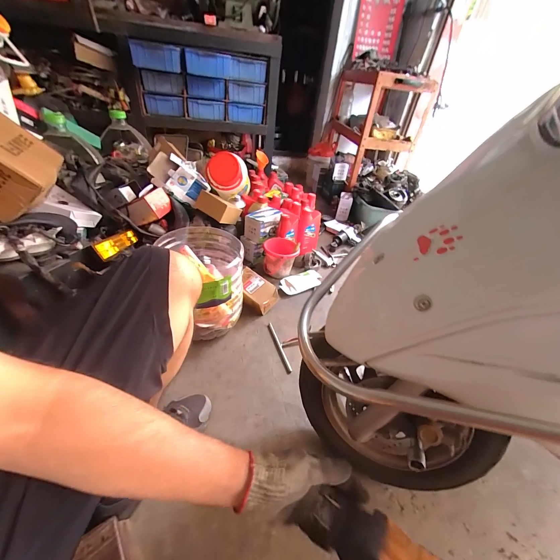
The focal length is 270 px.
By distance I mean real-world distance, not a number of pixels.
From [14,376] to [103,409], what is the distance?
7.7 cm

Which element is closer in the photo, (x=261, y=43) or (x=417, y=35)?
(x=261, y=43)

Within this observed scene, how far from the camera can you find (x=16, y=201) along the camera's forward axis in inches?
25.21

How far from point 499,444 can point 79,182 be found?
131.0 cm

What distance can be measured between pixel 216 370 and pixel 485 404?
0.66 m

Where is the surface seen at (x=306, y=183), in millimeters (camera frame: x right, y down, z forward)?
(224, -803, 2213)

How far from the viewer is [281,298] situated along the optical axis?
105.2 cm

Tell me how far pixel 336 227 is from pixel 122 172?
1.16 meters

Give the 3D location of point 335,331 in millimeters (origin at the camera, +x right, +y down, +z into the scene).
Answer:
(73, 68, 351)

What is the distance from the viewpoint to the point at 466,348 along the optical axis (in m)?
0.27

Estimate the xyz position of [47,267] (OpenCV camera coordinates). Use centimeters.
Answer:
(-62.9, -3.5, 72.0)

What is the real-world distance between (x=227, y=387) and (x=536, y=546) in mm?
751

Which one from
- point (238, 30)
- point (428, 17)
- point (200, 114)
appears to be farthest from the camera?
point (428, 17)

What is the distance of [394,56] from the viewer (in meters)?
2.08

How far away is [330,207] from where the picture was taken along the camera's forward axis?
6.705 feet

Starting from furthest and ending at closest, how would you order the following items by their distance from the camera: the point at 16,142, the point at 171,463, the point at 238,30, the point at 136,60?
1. the point at 238,30
2. the point at 136,60
3. the point at 16,142
4. the point at 171,463

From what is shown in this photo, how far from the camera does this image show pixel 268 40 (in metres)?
1.36

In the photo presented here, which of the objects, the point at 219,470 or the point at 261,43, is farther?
the point at 261,43

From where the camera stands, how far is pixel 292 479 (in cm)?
30.0

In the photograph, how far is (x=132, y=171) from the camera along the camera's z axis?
1.12 meters

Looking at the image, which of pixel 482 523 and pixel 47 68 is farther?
pixel 47 68

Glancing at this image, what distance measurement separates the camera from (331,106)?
221.9cm

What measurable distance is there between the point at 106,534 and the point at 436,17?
2.85 meters
